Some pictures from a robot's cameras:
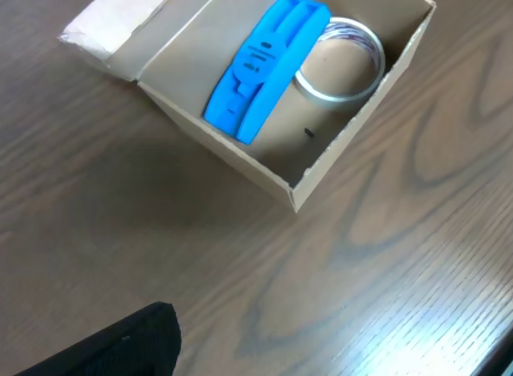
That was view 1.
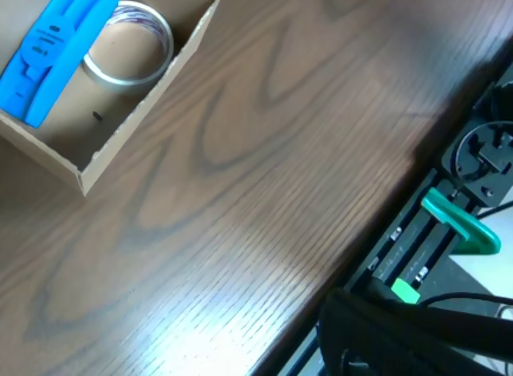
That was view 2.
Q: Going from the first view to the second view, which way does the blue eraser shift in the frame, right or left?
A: Left
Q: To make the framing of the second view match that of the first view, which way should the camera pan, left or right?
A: Left
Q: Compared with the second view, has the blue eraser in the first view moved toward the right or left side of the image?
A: Right
